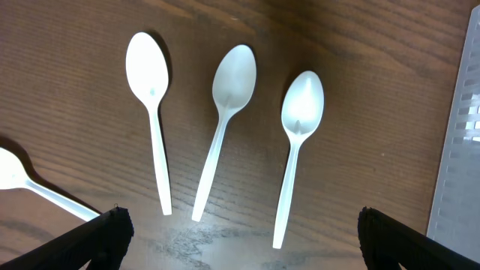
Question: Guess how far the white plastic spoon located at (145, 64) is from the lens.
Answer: 22.2cm.

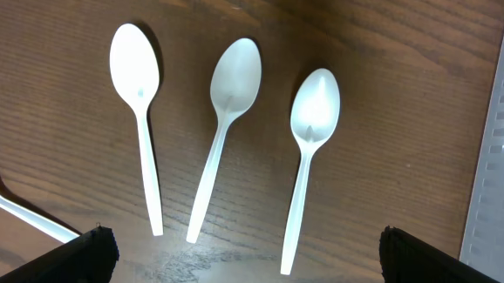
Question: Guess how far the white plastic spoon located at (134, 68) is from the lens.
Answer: 22.2cm.

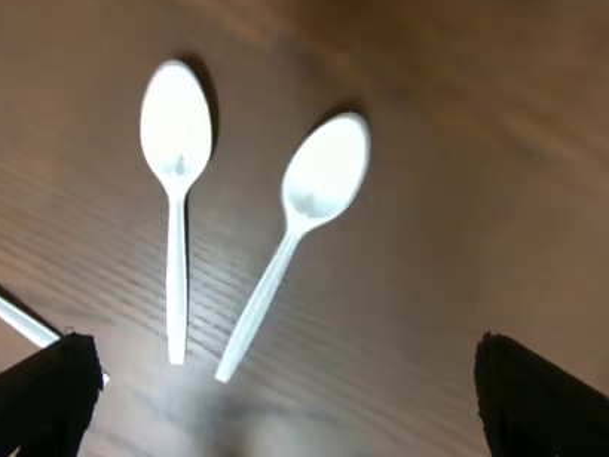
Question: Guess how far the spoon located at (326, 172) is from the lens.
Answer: 25.3cm.

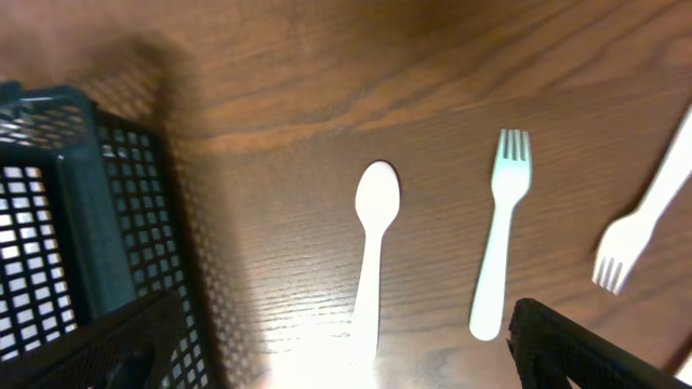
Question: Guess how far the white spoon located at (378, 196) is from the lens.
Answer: 27.2cm.

